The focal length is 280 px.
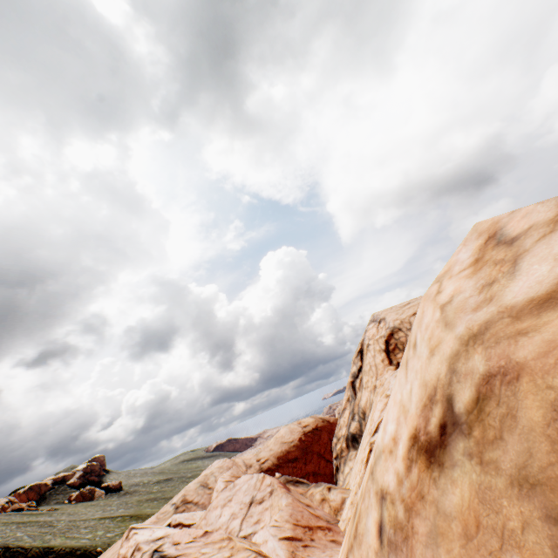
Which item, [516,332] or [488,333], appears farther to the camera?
[488,333]

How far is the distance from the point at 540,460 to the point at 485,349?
449 mm

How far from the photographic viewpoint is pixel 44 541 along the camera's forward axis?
29.1 metres

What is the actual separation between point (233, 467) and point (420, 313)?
29542mm

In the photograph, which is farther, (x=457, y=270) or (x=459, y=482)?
(x=457, y=270)

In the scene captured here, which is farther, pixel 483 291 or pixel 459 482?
pixel 483 291

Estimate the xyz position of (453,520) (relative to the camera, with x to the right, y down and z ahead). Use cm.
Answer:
(77, 106, 122)

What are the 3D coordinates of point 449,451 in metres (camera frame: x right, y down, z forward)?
(0.81, 0.81, 1.32)

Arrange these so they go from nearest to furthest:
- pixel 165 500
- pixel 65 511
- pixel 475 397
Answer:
pixel 475 397, pixel 65 511, pixel 165 500

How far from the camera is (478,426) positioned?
115 centimetres

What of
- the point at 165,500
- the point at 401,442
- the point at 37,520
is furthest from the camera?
the point at 165,500

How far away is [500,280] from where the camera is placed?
1.41 m

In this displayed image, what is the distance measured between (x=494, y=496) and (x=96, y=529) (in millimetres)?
73814

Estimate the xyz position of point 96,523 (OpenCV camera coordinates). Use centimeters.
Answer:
(-3488, 4670, 5328)

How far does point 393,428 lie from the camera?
6.98ft

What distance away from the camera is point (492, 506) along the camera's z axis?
3.39 ft

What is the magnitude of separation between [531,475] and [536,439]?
4.6 inches

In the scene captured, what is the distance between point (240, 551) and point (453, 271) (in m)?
12.2

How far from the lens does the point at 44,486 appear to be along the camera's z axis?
258ft

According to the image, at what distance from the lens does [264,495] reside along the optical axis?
46.8ft

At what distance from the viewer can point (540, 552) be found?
838 millimetres

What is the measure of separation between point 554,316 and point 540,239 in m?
0.58

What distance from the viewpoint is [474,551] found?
3.57 feet
